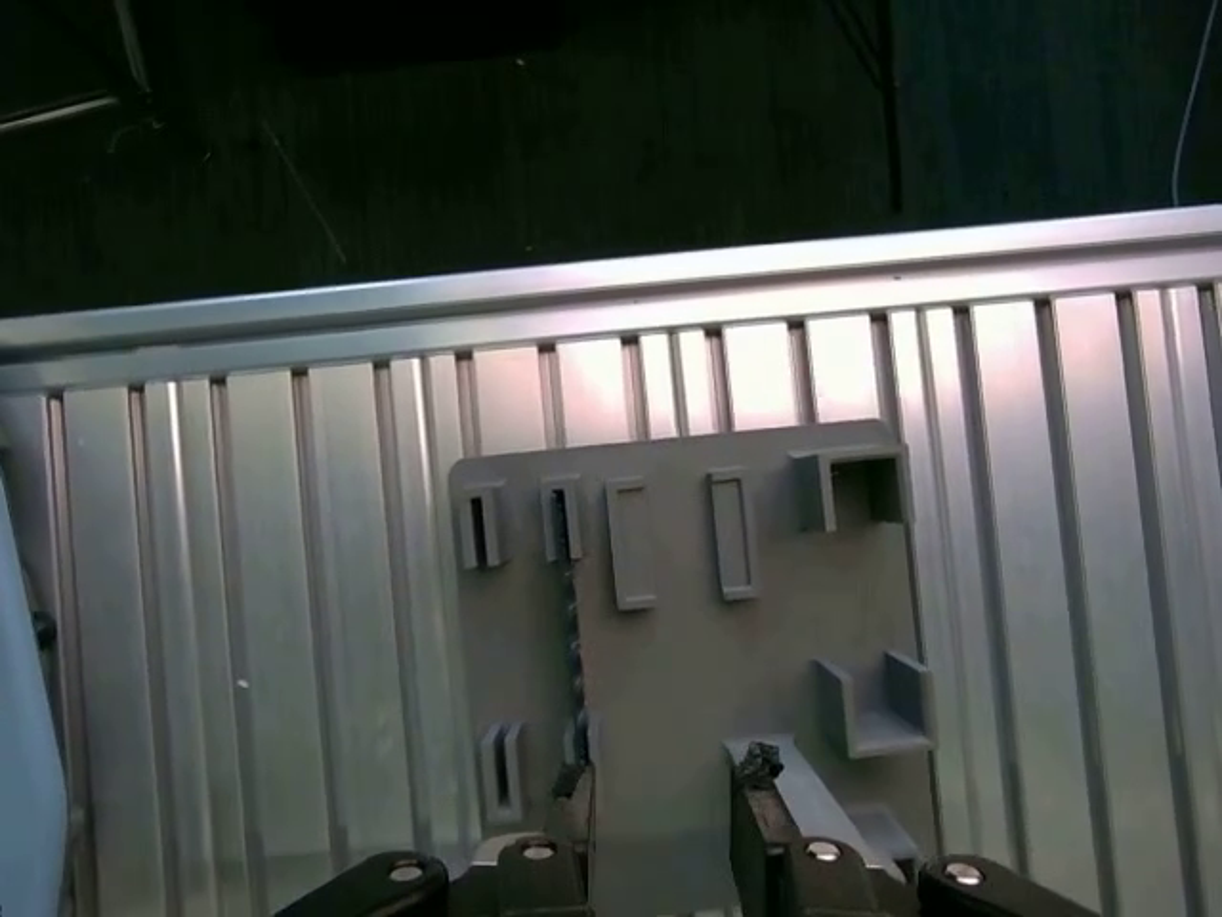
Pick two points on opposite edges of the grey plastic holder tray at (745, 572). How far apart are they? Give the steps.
Physical size ≈ 20.8 cm
Opposite edges: (470, 695), (918, 652)
Apparent size = √((918 − 470)² + (695 − 652)²) = 450 px
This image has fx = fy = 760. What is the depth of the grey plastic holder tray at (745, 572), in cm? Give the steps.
Depth = focal length × physical size / apparent size = 760 × 20.8 / 450 = 35.1 cm
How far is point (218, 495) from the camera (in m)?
0.357
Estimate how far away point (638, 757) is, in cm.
34.7
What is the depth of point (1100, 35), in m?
1.183
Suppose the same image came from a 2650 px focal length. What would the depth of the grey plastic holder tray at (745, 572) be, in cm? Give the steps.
Depth = focal length × physical size / apparent size = 2650 × 20.8 / 450 = 122.5 cm
